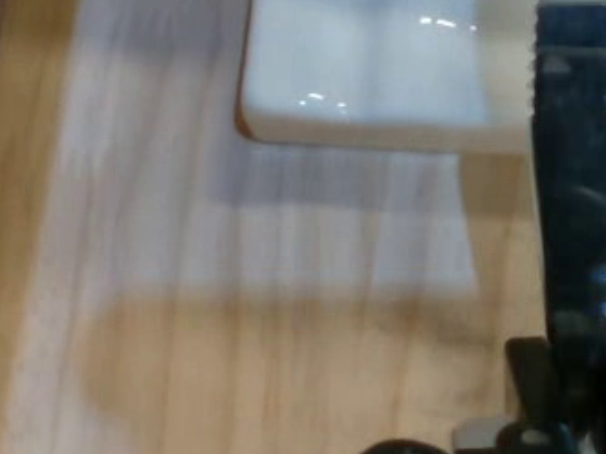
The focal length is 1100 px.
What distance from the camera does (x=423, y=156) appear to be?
240 mm

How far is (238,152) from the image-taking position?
24.5cm

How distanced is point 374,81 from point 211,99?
4.1 centimetres

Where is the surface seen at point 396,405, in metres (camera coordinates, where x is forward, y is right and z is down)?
(0.235, 0.020, 0.038)

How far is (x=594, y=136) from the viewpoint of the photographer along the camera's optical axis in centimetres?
15.5

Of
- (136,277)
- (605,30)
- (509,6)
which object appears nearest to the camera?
(605,30)

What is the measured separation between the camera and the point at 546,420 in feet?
0.484

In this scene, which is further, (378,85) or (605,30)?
(378,85)

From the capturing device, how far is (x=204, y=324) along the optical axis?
241mm

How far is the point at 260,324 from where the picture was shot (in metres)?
0.240

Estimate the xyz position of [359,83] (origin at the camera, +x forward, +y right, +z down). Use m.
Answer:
(0.225, 0.012, -0.029)

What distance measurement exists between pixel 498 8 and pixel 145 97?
0.080 m

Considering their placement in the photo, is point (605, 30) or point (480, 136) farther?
point (480, 136)

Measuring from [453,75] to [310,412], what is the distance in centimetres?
7.7

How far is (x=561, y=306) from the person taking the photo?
0.547 ft

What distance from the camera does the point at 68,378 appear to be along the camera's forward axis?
0.797ft

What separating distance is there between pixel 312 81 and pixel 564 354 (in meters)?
0.084

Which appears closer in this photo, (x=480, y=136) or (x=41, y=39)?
(x=480, y=136)

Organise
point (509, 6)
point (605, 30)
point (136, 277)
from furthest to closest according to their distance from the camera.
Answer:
point (136, 277), point (509, 6), point (605, 30)

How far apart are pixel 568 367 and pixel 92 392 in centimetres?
11.3

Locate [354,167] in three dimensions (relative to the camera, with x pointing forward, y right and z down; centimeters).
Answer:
(24.2, 1.1, -1.3)

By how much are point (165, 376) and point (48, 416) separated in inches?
1.03

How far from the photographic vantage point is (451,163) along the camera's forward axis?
239 mm
